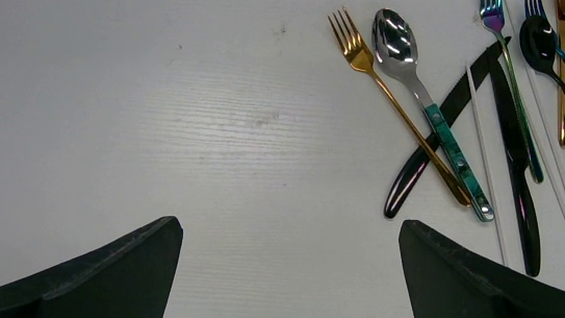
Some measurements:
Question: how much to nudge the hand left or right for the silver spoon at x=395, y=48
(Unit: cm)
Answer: right 8.5 cm

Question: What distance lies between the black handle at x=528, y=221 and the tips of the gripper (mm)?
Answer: approx. 297 mm

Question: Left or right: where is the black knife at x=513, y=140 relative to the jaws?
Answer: right

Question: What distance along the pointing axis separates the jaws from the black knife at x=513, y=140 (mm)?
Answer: approx. 186 mm

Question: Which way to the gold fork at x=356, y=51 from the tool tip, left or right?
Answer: right

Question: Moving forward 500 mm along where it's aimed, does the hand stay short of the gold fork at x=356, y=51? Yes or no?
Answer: no

